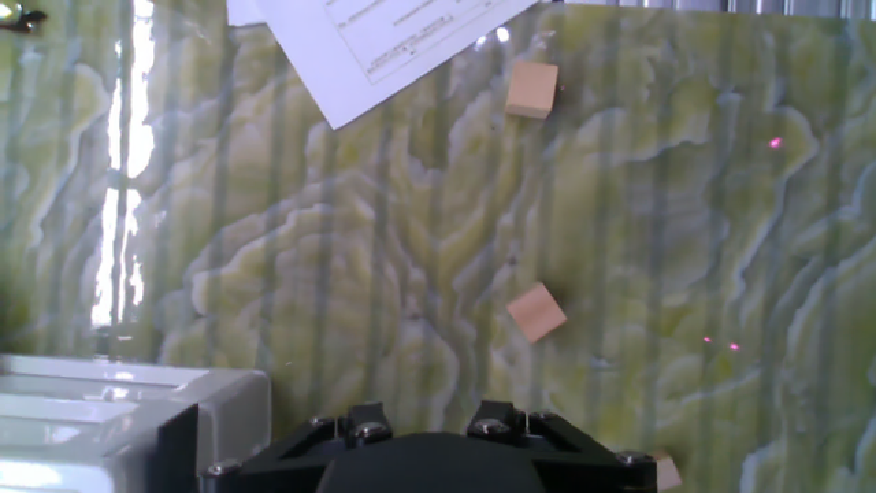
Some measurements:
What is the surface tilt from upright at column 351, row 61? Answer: Around 88°
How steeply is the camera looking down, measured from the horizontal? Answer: Around 87°
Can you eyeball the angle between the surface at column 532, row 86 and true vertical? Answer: Around 85°
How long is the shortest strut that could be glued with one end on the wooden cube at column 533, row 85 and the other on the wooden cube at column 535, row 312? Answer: Around 0.113 meters
